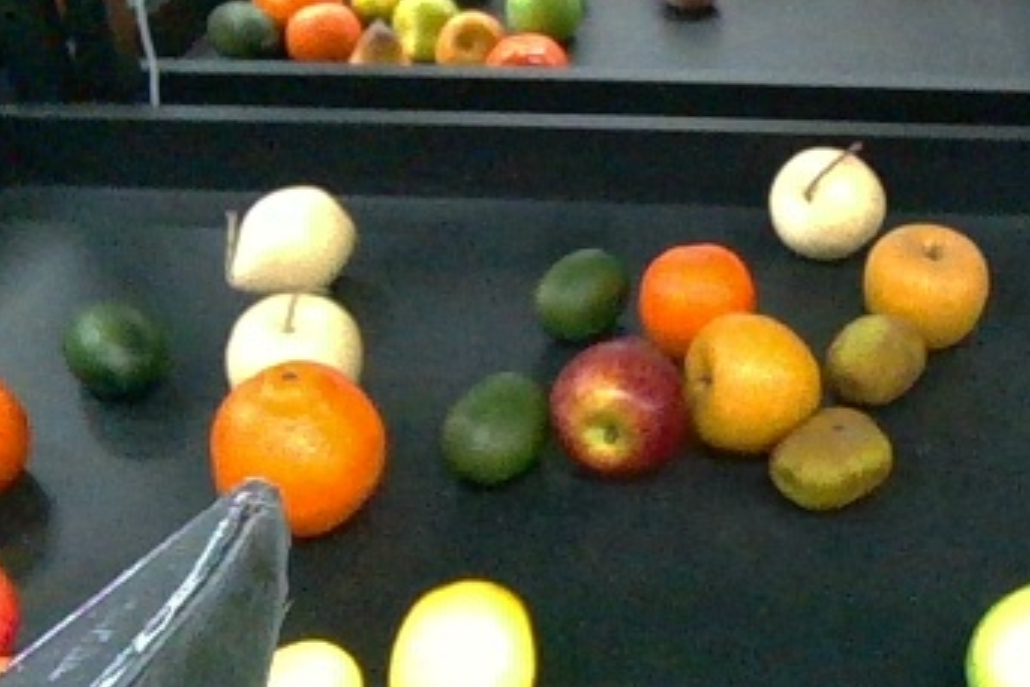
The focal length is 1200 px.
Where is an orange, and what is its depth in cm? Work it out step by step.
Position in the image: (298, 427)
Edge pixels: (227, 399), (376, 488)
Span in pixels = √((376 − 227)² + (488 − 399)²) = 174 px
Actual span ≈ 9.6 cm
Distance = focal length × actual span ÷ span in pixels = 1200 × 9.6 ÷ 174 = 66.2 cm
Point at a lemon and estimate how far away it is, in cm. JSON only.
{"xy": [466, 649], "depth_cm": 54.3}
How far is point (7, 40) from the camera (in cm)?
101.8
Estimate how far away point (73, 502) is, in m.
0.706
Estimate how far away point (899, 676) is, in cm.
59.9
